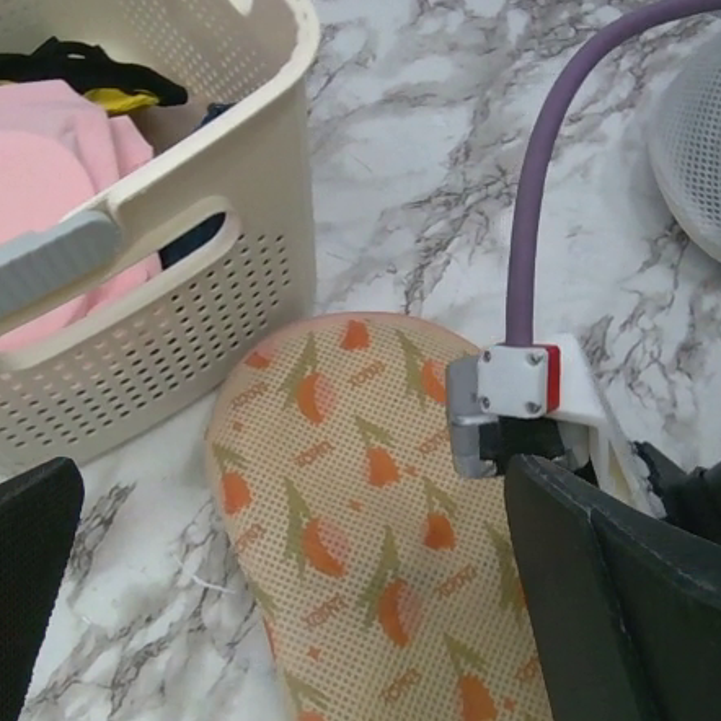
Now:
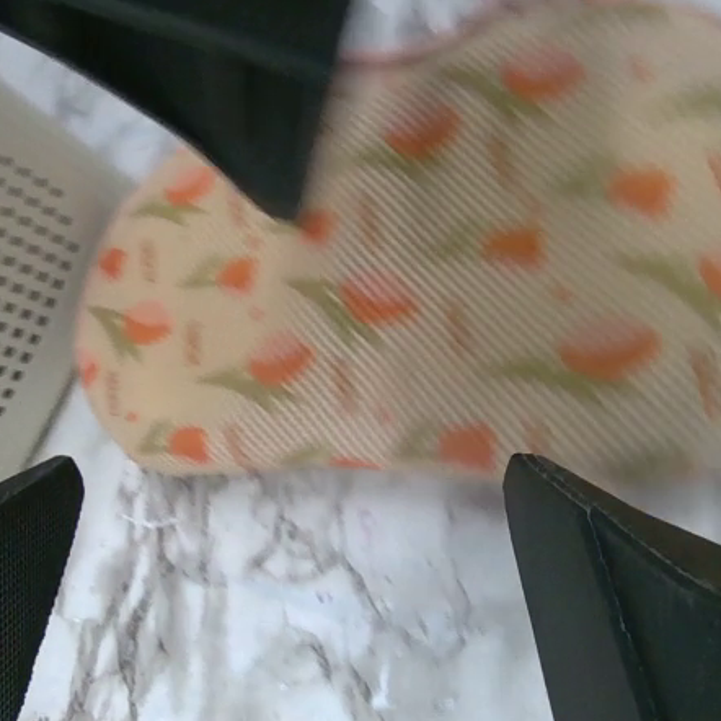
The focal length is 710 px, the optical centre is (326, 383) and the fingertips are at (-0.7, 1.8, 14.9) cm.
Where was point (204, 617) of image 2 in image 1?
[215, 687]
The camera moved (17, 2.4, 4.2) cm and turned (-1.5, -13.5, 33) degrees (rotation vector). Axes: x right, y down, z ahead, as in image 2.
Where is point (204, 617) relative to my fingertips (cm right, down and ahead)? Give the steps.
Same point in image 1: (215, 687)
Lens distortion: small
Without the rotation = (215, 687) rotated by (1.5, 13.5, -33) degrees = (554, 636)
Disparity in x = 554 - 204 = 350 px
Pixels from centre = 554 - 326 = 228 px
Depth = (focal length * move right - pixels from centre * move ahead) / disparity = (710 * 17 - 228 * 4.2) / 350 = (12070 - 957.6) / 350 = 11112.4 / 350 = 31.7 cm
Right of the camera = (x - centre x) * depth / focal length = (204 - 326) * 31.7 / 710 = -5.4 cm
Down from the camera = (y - centre y) * depth / focal length = (617 - 383) * 31.7 / 710 = 10.4 cm
From the fingertips = (right, down, depth) - fingertips = (-5.4, 10.4, 31.7) - (-0.7, 1.8, 14.9) = (-4.7, 8.6, 16.8) cm
Between the fingers? no
